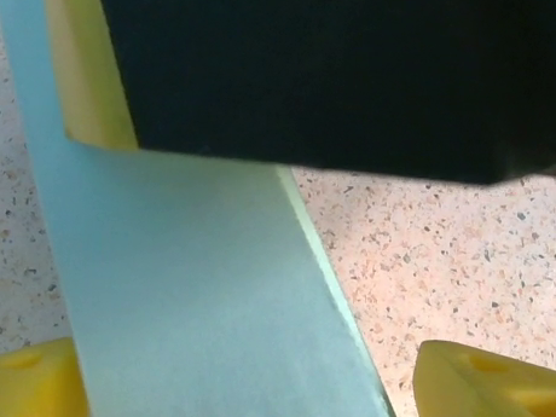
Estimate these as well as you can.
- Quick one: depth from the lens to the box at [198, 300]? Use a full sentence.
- The box at [198, 300] has a depth from the camera of 3.0 inches.
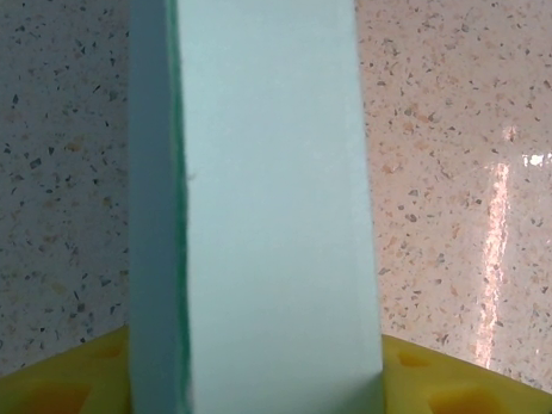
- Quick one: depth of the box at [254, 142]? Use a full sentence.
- The box at [254, 142] has a depth from the camera of 2.6 inches.
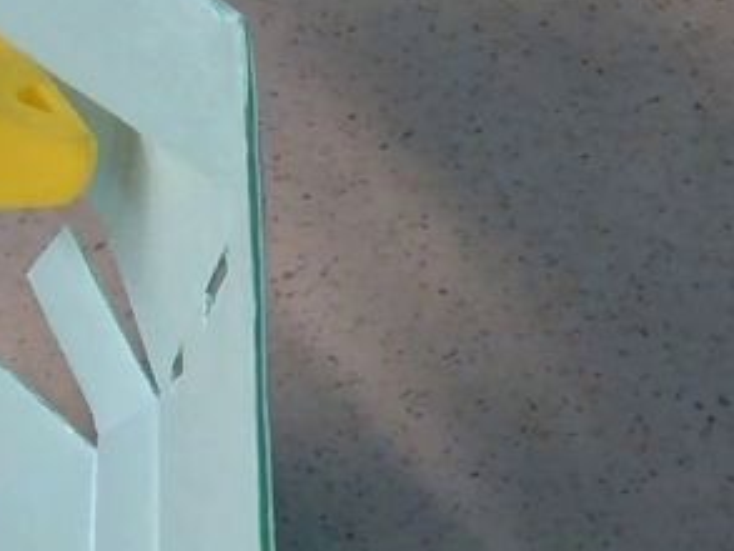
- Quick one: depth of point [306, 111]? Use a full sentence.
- Point [306, 111] has a depth from the camera of 17.7 inches.
